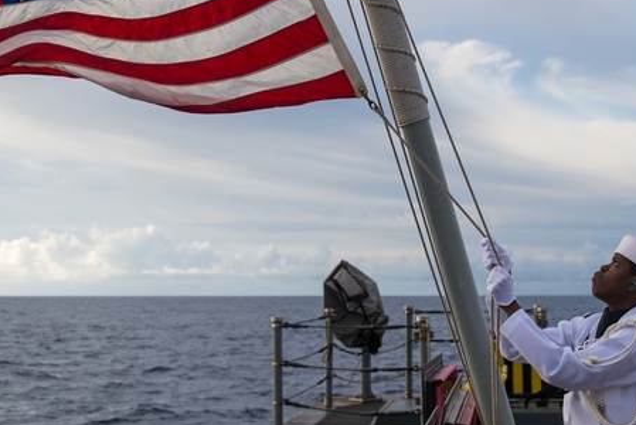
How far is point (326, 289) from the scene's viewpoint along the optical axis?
1455 cm

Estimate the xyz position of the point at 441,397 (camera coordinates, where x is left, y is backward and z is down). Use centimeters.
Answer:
(-99, -793, 146)

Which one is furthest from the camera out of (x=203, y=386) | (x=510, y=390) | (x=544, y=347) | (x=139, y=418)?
(x=203, y=386)

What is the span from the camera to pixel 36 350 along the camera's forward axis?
6990 centimetres

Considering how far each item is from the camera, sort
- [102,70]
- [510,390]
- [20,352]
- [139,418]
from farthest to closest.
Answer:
[20,352] > [139,418] > [510,390] > [102,70]

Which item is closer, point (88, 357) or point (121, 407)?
point (121, 407)

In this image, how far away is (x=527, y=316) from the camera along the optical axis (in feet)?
14.8

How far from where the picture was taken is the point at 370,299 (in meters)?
14.7

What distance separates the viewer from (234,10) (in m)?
4.70

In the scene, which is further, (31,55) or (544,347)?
(31,55)

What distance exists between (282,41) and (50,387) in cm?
4061

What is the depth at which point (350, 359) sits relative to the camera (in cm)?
5866

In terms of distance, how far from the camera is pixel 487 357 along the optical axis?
4.03 m

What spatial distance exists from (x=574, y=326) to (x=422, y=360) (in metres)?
8.08

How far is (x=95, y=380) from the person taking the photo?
4633 centimetres

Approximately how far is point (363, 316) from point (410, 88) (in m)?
10.8

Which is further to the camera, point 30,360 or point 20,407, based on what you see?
point 30,360

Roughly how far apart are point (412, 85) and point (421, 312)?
10.4 meters

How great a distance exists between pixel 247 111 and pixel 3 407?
33.4m

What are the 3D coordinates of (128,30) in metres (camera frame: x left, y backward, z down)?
(0.94, -4.95, -0.91)

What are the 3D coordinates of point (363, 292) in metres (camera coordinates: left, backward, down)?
(-0.68, -14.71, 1.17)

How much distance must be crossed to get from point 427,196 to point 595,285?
121 centimetres

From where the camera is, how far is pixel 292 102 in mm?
4628
